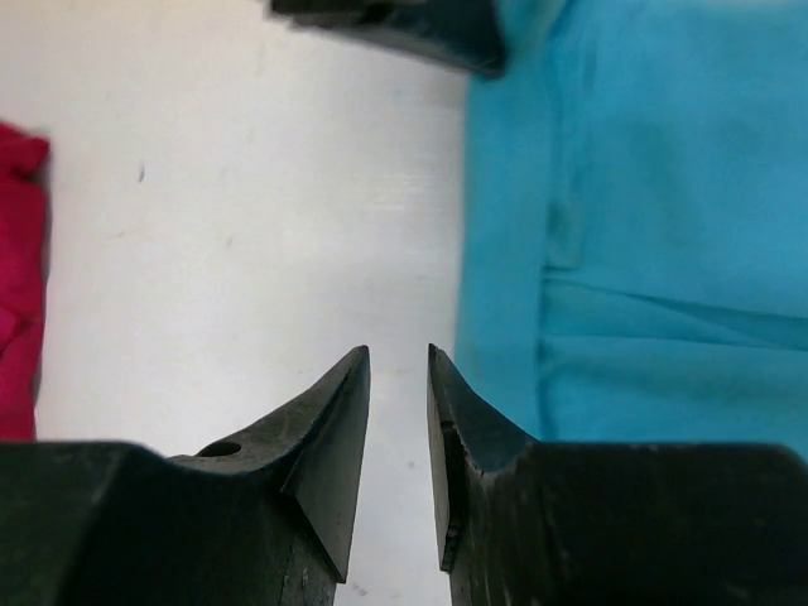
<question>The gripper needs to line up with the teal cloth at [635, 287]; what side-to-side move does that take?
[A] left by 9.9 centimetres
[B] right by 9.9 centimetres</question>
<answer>[B]</answer>
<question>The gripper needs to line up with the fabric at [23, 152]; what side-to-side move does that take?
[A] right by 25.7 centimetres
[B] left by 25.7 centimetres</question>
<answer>[B]</answer>
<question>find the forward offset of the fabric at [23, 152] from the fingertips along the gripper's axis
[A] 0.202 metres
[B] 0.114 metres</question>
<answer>[A]</answer>
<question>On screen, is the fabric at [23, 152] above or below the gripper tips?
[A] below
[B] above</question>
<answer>[B]</answer>
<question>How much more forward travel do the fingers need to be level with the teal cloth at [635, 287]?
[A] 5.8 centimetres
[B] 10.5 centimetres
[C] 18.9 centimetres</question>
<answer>[A]</answer>
